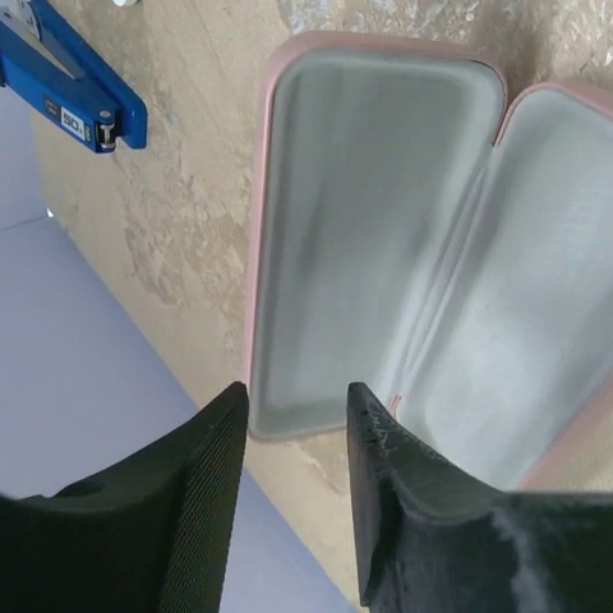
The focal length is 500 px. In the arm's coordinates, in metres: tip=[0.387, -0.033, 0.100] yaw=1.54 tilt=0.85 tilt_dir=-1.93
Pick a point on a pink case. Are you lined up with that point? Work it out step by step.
Pink case: at (473, 243)
Going straight down, the gripper lands at: (449, 300)
Error right in the picture ~ 0.004 m
Error up in the picture ~ 0.025 m
Picture right, in the arm's axes = (cos(yaw), sin(yaw)) = (cos(1.54), sin(1.54)) = (0.031, 1.000)
Picture up, in the arm's axes = (-sin(yaw), cos(yaw)) = (-1.000, 0.031)
Move = error right * picture right + error up * picture up = 0.004 * (0.031, 1.000) + 0.025 * (-1.000, 0.031) = (-0.025, 0.005) m
Goal = tip + move = (0.387, -0.033) + (-0.025, 0.005) = (0.362, -0.028) m
Distance to move = sqrt((-0.025)**2 + 0.005**2) = 0.025 m
Lined up (within 0.02 m)? 0.025 >= 0.02, so no
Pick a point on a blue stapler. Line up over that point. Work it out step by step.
Blue stapler: at (64, 90)
Going straight down, the gripper lands at: (449, 300)
Error right in the picture ~ -0.248 m
Error up in the picture ~ 0.049 m
Picture right, in the arm's axes = (cos(yaw), sin(yaw)) = (cos(1.54), sin(1.54)) = (0.031, 1.000)
Picture up, in the arm's axes = (-sin(yaw), cos(yaw)) = (-1.000, 0.031)
Move = error right * picture right + error up * picture up = -0.248 * (0.031, 1.000) + 0.049 * (-1.000, 0.031) = (-0.057, -0.246) m
Goal = tip + move = (0.387, -0.033) + (-0.057, -0.246) = (0.330, -0.279) m
Distance to move = sqrt((-0.057)**2 + (-0.246)**2) = 0.253 m
Lined up already (within 0.02 m)? 0.253 >= 0.02, so no
